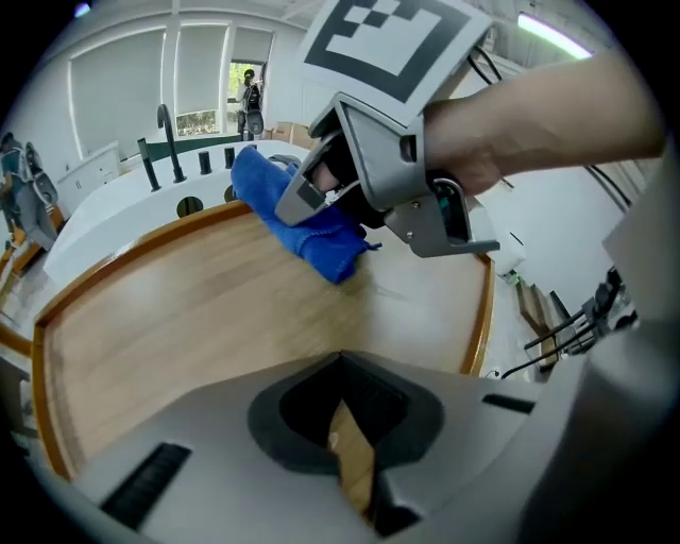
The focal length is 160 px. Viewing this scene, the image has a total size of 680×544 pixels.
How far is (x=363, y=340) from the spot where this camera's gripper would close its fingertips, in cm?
1.8

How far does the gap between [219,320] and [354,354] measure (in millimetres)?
99

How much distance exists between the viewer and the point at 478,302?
18.8 cm

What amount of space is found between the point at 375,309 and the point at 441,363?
83 millimetres

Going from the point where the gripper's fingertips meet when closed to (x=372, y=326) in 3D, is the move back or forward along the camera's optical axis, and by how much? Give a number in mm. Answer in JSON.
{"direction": "forward", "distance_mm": 22}

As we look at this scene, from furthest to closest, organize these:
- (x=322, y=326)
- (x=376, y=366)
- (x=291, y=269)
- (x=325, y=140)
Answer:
1. (x=291, y=269)
2. (x=322, y=326)
3. (x=325, y=140)
4. (x=376, y=366)

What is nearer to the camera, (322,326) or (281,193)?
(322,326)

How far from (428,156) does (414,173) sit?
20 millimetres

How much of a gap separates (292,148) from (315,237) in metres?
1.144

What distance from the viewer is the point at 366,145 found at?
74mm

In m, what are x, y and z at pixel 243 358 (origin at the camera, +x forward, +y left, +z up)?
(0.092, 0.064, -0.057)

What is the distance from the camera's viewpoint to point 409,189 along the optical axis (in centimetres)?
8.4

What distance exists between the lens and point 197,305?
10.0 cm

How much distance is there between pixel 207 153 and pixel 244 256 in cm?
64.2

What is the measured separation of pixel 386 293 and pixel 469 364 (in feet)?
0.367

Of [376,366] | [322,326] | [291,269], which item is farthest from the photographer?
[291,269]

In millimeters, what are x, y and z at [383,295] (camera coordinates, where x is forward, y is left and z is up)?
(154, -43, -22)

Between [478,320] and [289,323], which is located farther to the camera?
[478,320]

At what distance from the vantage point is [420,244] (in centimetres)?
11.9

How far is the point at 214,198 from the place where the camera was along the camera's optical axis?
1.735ft

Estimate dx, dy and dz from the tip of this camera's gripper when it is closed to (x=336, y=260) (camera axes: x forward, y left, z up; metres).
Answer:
(0.031, 0.010, 0.065)

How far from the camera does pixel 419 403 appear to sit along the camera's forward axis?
0.039 meters

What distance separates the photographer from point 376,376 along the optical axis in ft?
0.192

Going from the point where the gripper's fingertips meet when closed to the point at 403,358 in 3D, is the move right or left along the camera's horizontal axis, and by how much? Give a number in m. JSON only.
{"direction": "right", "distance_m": 0.046}

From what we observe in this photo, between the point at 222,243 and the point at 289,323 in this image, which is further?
the point at 222,243

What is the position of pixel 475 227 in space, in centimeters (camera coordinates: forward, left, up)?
(10.8, -11.4, 3.8)

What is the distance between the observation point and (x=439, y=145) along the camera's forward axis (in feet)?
0.231
